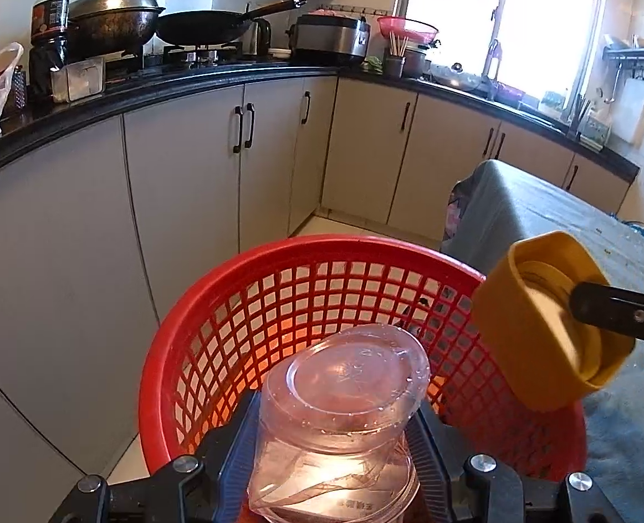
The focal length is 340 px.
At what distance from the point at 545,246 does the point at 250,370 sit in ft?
0.627

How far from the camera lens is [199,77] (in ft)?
1.990

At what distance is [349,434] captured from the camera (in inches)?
3.28

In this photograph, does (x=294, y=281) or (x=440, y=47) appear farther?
(x=440, y=47)

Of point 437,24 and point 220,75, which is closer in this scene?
point 220,75

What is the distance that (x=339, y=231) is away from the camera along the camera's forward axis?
5.497 ft

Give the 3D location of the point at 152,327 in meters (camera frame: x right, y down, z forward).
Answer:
(-0.400, 0.142, 0.717)

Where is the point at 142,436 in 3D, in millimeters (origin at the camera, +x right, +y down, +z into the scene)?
(-65, 59, 97)

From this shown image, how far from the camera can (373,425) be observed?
0.280 ft

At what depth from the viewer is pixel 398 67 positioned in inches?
51.44

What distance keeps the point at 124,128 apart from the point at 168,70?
26.3cm

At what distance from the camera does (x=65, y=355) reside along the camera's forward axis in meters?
0.461

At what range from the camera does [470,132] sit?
130.1 centimetres

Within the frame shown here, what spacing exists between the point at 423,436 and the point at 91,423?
74.3 cm

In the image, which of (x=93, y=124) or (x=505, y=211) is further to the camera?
(x=93, y=124)

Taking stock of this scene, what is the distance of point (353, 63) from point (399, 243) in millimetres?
1487

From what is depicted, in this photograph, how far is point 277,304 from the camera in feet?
0.695
